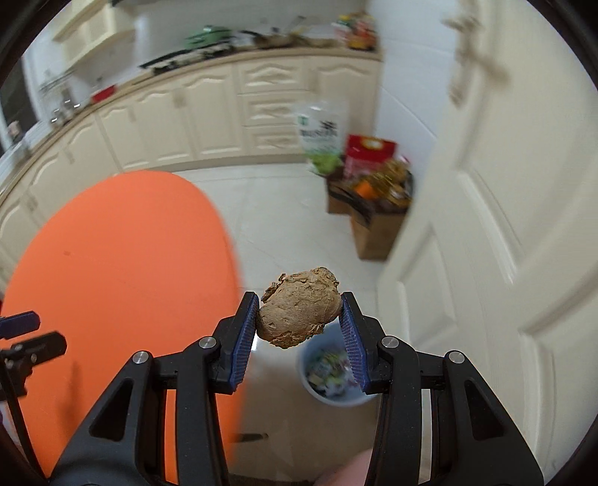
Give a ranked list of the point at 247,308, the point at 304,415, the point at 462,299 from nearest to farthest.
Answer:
the point at 247,308 < the point at 462,299 < the point at 304,415

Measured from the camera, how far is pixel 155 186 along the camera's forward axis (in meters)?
0.267

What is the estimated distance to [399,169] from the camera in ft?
2.575

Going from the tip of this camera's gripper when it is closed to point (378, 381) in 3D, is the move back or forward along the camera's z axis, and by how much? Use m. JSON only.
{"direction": "back", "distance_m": 0.065}

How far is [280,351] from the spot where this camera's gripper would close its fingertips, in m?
0.729

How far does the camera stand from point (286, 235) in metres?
1.098

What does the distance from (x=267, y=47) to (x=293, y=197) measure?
942mm

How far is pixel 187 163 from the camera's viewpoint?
1.466 m

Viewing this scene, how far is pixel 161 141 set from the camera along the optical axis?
4.274 feet

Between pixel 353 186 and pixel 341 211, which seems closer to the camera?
pixel 353 186

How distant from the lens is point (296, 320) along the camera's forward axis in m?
0.107

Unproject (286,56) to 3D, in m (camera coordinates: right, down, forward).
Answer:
(-0.052, -0.957, 0.913)

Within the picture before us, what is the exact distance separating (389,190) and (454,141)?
1.627 ft

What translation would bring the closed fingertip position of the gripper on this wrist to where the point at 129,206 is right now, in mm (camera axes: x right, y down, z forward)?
(-222, -83, 115)

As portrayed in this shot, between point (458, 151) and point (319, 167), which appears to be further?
point (319, 167)

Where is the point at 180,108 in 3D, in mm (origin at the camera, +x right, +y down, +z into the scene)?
(-720, -826, 1125)

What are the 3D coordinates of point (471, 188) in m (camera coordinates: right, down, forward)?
(0.287, -0.088, 0.293)

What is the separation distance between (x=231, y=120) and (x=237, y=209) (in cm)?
55.9

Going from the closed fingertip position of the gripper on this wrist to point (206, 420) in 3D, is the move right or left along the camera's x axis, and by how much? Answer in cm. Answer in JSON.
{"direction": "left", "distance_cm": 2.5}

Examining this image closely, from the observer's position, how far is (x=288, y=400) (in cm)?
64.6

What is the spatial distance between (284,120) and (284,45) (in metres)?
0.495

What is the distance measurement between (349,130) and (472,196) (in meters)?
1.115

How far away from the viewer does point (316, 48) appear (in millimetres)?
873

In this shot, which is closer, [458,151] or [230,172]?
[458,151]

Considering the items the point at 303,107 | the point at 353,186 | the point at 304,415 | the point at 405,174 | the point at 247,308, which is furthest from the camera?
the point at 303,107

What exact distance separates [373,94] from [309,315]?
1332 mm

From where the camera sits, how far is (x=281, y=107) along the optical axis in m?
1.152
